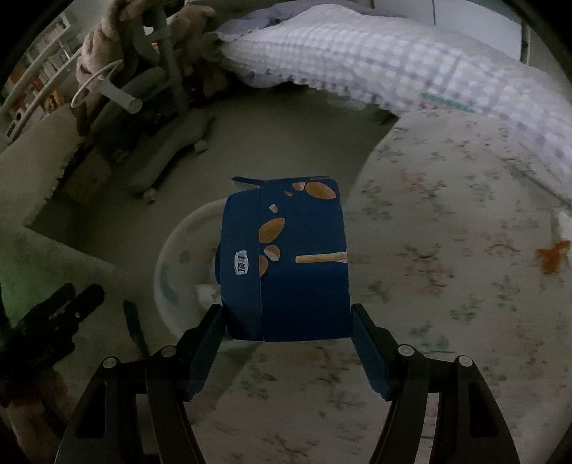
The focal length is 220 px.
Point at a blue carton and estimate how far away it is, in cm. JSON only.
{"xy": [282, 252], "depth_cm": 11.4}
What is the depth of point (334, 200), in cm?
11.7
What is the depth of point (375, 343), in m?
0.079
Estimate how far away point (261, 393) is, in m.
0.157
